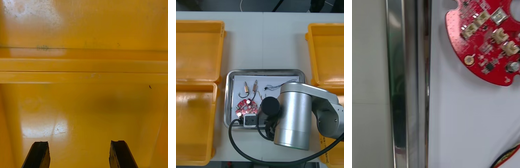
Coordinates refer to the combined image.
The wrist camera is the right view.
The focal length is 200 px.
Taking depth into account, the light table at (458, 127) and the round red circuit board at (504, 19) are 0.086 m apart.
The camera sees the spot at (501, 84) at a depth of 0.141 m.
A straight line from the spot at (428, 39) to the spot at (507, 142) would be 0.105 m long.
The light table at (458, 127) has a depth from the camera of 0.162 m.
The distance between the lens and the round red circuit board at (504, 19) is 0.138 m.
The distance from the camera to the spot at (367, 130) is 0.165 m.
The z-distance from the camera to the spot at (430, 136) is 0.164 m.
The scene depth at the spot at (507, 142) is 0.164 m.
